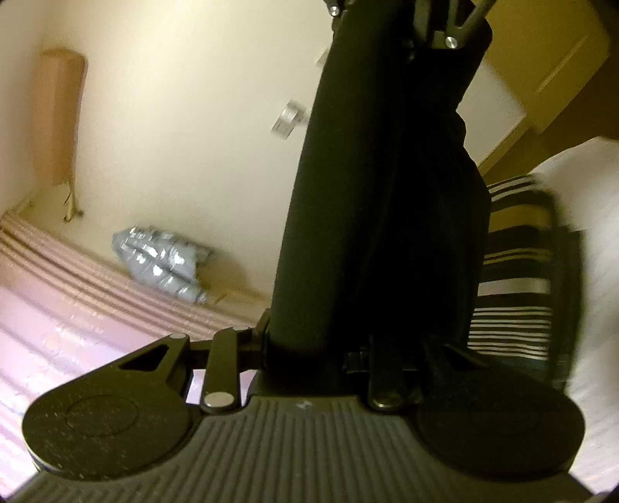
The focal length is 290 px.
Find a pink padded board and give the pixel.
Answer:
[58,116]

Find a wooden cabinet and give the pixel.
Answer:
(541, 58)

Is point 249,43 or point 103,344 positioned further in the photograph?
point 103,344

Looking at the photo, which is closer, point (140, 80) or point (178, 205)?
point (140, 80)

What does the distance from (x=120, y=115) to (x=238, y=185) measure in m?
0.840

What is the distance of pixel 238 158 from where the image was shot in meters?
1.448

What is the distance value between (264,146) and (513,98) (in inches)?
52.35

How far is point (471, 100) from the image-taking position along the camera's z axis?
3.596 ft

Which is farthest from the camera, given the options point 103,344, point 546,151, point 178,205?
point 178,205

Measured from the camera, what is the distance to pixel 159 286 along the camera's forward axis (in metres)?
1.622

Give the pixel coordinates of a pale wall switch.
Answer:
(288,118)

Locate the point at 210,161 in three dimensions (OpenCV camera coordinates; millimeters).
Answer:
(-528, -484, 1468)

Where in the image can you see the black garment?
(371, 201)

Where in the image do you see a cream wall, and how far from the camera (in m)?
(185, 128), 1.329 m

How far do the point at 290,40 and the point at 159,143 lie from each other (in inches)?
35.28

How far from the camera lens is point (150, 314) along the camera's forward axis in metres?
1.593

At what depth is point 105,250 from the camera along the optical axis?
5.590 ft

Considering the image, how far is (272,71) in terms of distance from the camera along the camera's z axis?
3.696 ft

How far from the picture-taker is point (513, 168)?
1.201m

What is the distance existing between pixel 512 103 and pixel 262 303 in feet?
6.899

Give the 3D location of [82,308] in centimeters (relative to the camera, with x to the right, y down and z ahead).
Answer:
(-136.9, 35.2, 134.7)

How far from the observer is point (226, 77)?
3.764 ft
